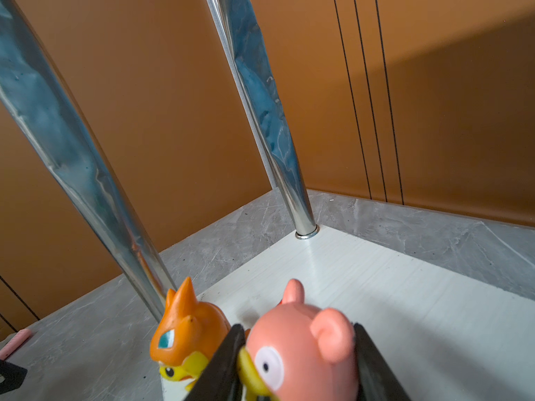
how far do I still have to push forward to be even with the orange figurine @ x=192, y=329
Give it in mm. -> Still 20 millimetres.
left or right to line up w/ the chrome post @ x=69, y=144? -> It's left for the chrome post @ x=69, y=144.
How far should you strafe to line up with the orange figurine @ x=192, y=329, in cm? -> Looks like 5 centimetres left.
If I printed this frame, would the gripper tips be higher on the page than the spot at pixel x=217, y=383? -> Yes.
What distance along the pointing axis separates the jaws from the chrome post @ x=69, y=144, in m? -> Roughly 0.10 metres ahead of the tips.
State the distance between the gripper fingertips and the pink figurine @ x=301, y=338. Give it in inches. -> It measures 1 inch.
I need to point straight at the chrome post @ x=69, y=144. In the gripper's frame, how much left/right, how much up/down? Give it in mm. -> It's 151 millimetres left and 49 millimetres up.
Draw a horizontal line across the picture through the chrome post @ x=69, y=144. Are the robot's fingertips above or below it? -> The robot's fingertips appear below the chrome post @ x=69, y=144 in the picture.
